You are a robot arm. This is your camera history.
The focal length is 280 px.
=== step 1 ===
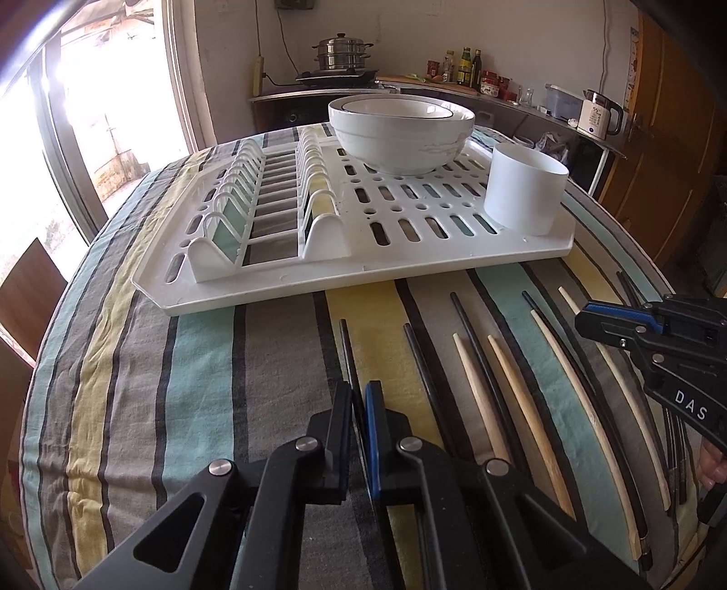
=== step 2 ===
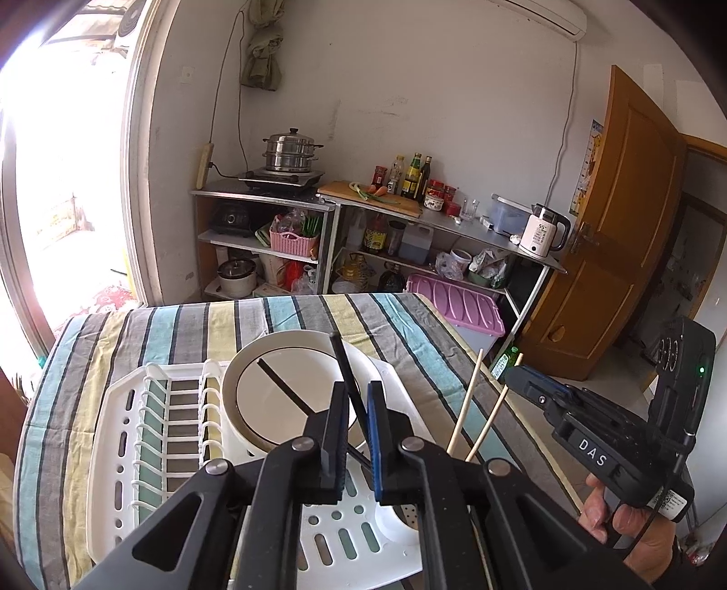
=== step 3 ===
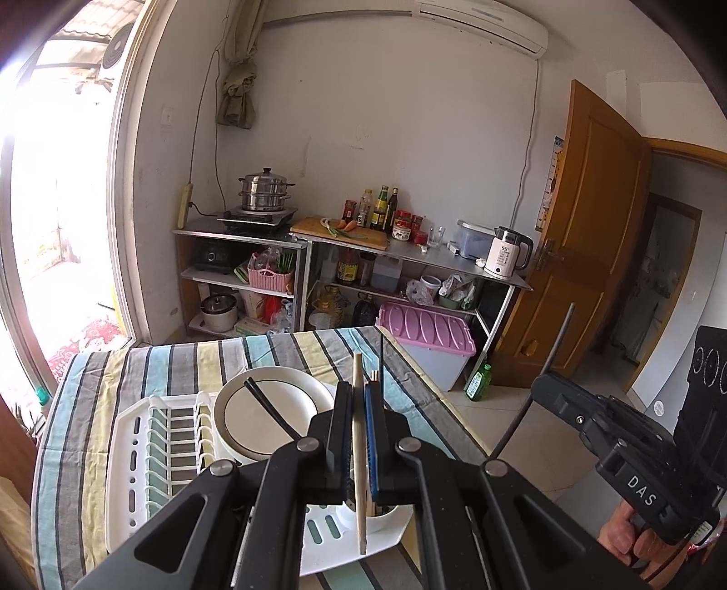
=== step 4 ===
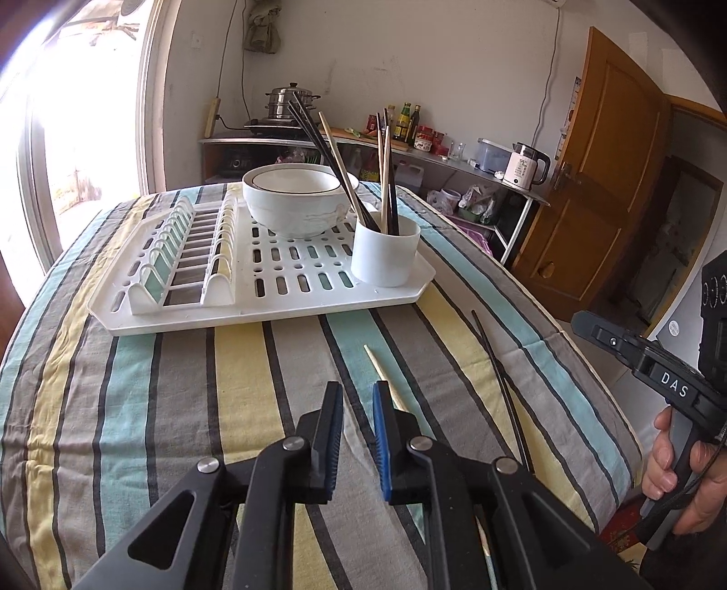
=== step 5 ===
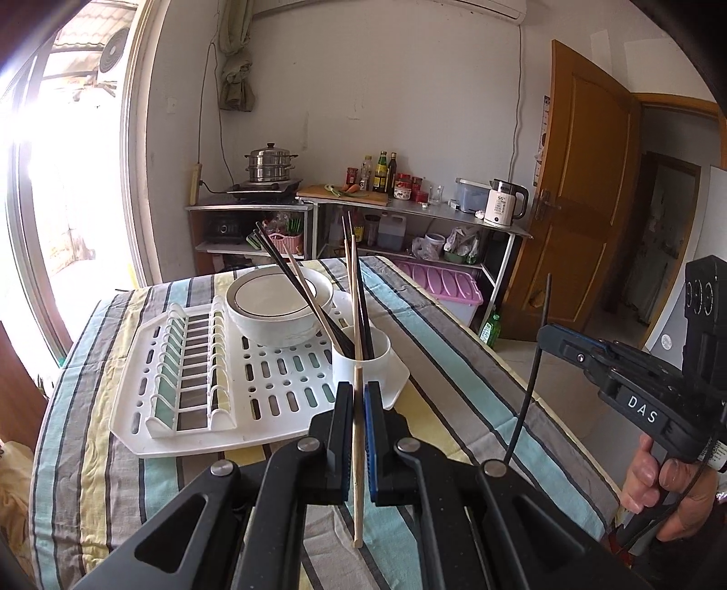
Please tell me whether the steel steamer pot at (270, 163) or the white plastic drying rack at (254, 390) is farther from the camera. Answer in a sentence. The steel steamer pot is farther.
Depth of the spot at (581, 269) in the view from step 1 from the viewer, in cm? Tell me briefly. Depth: 19.1 cm.
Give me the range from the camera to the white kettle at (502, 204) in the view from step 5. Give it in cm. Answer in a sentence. Its depth is about 114.6 cm.
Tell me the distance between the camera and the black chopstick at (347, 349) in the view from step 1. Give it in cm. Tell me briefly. Roughly 14.4 cm.
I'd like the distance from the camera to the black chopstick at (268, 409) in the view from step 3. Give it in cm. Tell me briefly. Estimated at 22.2 cm.
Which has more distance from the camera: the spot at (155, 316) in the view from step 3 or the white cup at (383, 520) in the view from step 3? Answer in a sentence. The spot at (155, 316) in the view from step 3 sits farther back.
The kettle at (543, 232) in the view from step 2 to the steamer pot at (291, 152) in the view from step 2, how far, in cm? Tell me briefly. About 119.7 cm, straight-line.
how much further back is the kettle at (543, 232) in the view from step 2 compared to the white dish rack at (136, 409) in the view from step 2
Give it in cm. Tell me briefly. by 75.6 cm
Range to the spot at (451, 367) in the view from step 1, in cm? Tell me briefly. Approximately 14.0 cm.
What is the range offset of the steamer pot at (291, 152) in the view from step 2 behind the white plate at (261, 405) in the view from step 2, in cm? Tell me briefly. Looks like 86.7 cm.
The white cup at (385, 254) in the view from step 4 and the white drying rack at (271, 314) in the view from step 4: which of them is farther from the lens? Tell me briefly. Probably the white cup.
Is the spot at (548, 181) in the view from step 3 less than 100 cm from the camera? No
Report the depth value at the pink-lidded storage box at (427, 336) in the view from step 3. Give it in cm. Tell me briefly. Looks like 141.1 cm.
